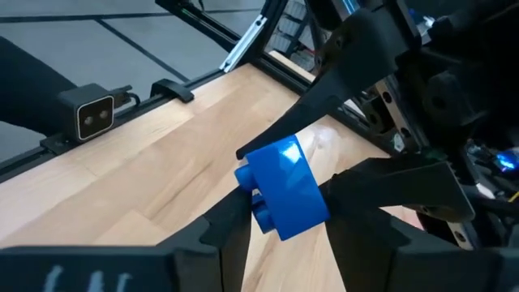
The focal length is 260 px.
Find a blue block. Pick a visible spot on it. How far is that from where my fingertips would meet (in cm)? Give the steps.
Where the fingertips would meet: at (286, 192), depth ≈ 10.9 cm
Blue block: at (289, 205), depth ≈ 8.9 cm
Forward = object depth − fingertip depth = 8.9 − 10.9 = -2.0 cm
Right of the fingertips ≈ -0.1 cm
Down from the fingertips ≈ 0.1 cm
Distance = √(forward² + right² + down²) = √((-2.0)² + (-0.1)² + 0.1²) = 2.0 cm
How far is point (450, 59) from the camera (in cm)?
11.0
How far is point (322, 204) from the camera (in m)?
0.090
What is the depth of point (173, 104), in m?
0.385
